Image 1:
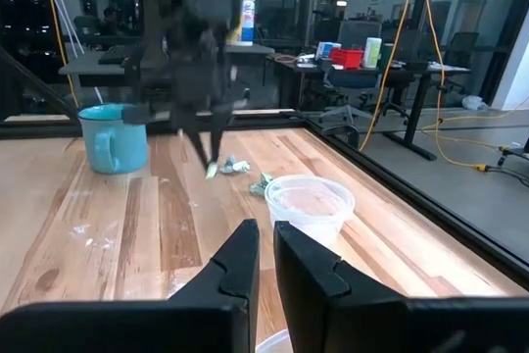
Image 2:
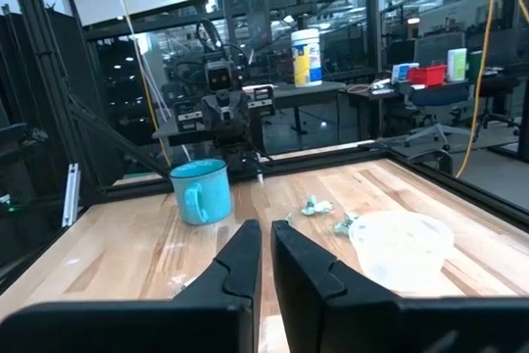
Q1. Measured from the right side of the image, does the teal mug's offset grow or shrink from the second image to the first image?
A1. Grow.

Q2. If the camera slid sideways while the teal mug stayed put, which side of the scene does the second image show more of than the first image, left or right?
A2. Left.

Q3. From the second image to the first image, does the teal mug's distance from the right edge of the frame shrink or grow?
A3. Grow.

